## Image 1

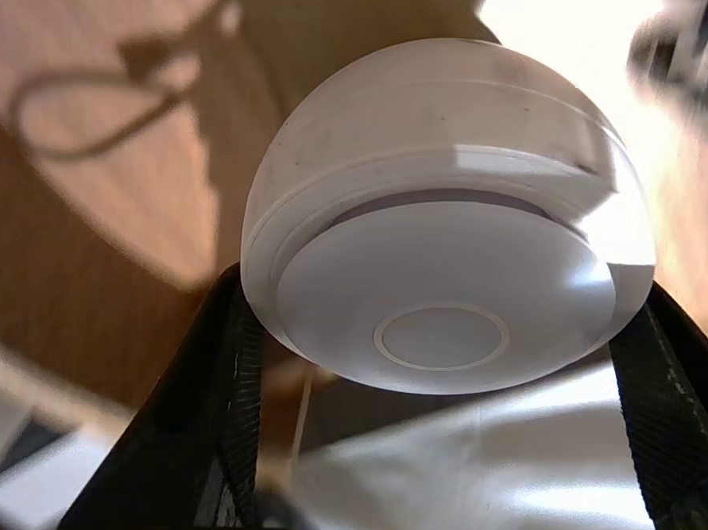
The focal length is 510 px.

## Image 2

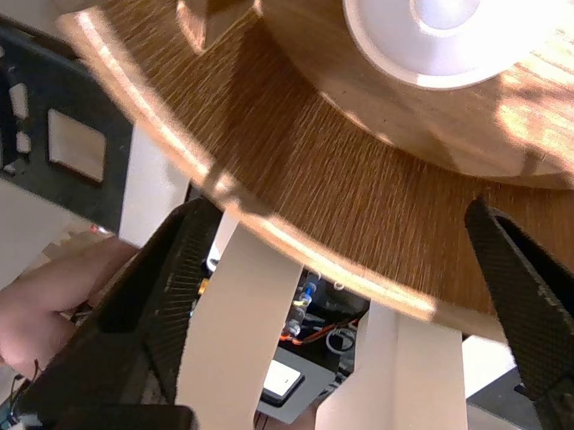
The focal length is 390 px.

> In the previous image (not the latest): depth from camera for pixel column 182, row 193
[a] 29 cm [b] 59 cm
a
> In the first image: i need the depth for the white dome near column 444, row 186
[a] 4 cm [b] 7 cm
b
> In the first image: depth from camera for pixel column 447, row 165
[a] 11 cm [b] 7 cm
b
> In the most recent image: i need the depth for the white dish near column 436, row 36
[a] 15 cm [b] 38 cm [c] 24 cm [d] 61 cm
a
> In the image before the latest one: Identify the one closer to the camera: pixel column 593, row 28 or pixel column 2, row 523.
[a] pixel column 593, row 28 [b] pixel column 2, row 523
a
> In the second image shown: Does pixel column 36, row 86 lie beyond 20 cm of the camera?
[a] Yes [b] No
a
